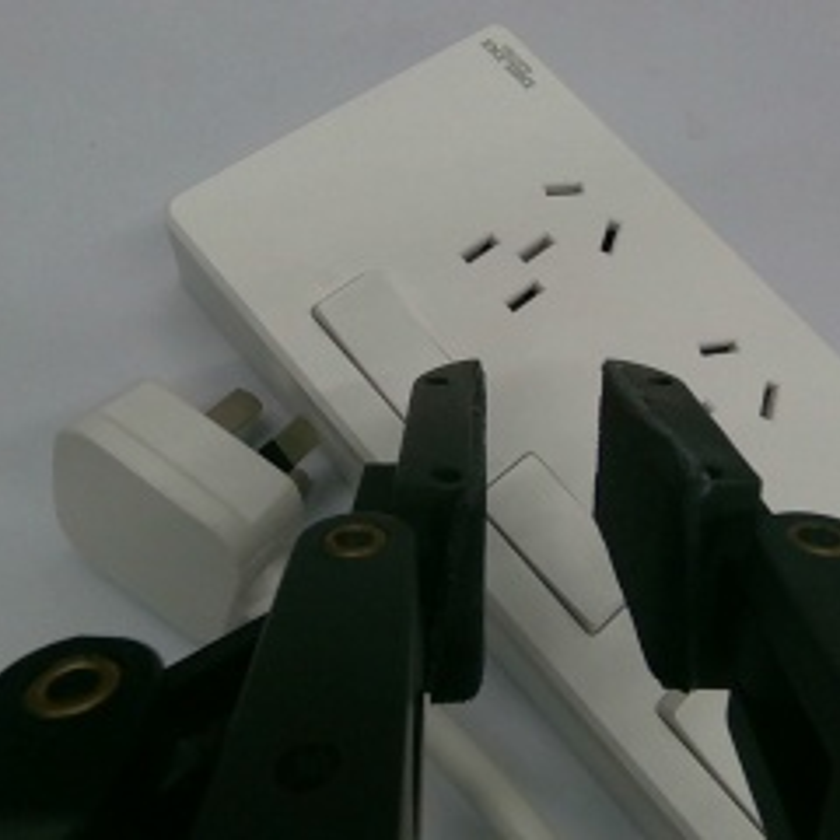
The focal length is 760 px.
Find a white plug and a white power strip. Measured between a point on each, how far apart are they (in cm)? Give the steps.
White plug: at (176, 502), depth ≈ 10.6 cm
White power strip: at (449, 225), depth ≈ 14.4 cm
Gap across the image ≈ 6.0 cm
Depth gap = 14.4 - 10.6 = 3.8 cm
Distance = sqrt(gap across the image^2 + depth gap^2) = sqrt(6.0^2 + 3.8^2) = 7.1 cm
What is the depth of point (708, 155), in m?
0.192
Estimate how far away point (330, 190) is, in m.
0.142
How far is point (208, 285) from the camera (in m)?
0.138
